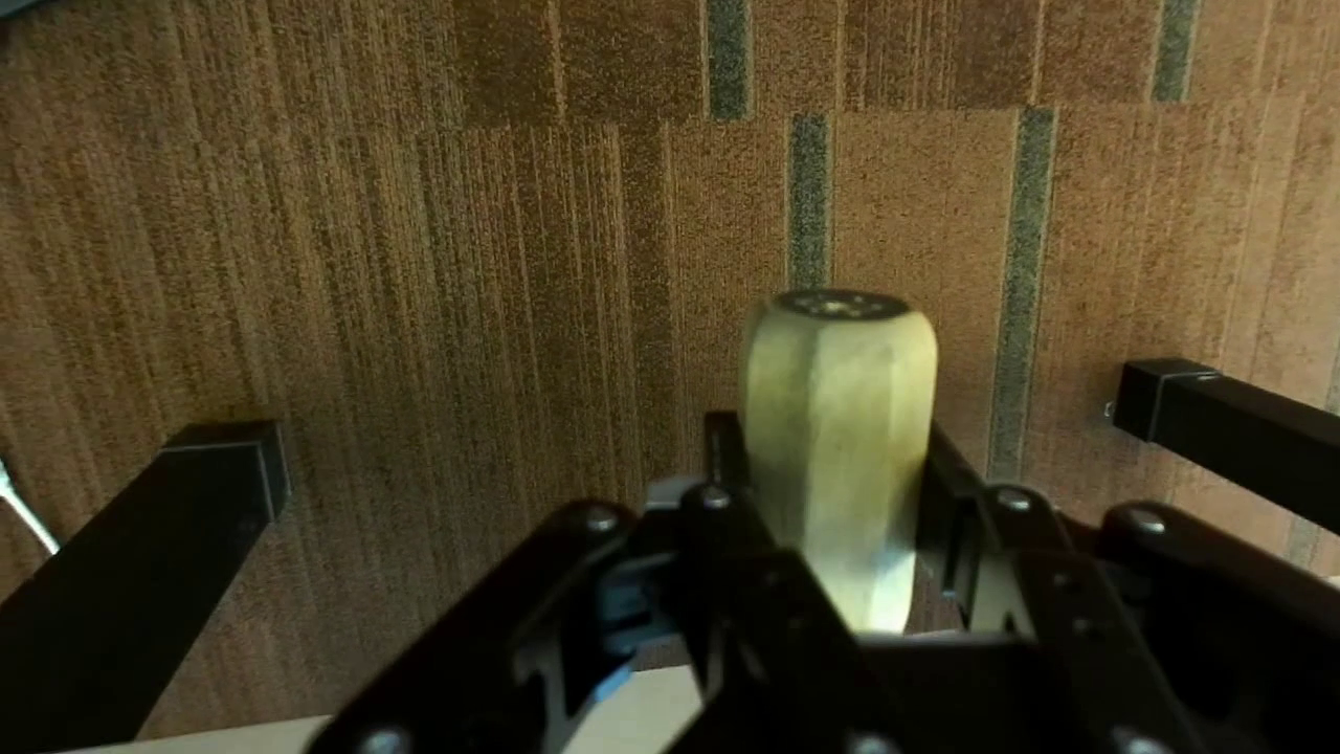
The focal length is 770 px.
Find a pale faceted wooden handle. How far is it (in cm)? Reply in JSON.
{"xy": [840, 344], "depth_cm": 13.3}
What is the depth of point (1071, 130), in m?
1.040
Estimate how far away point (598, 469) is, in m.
1.028
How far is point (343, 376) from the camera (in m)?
0.922
